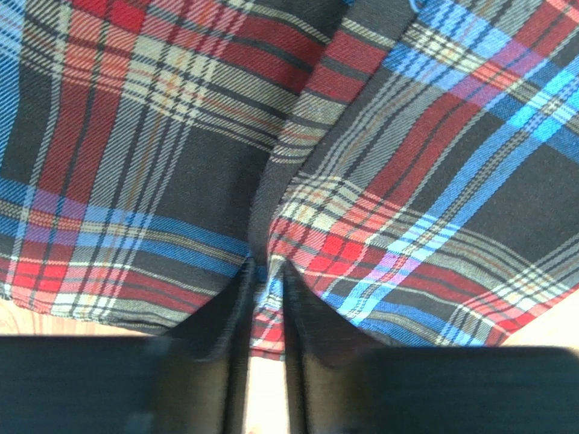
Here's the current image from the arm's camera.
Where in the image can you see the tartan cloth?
[460, 172]
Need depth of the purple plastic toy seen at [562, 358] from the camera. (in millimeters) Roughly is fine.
I can't see the purple plastic toy here.
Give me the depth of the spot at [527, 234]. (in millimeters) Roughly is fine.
171 millimeters.
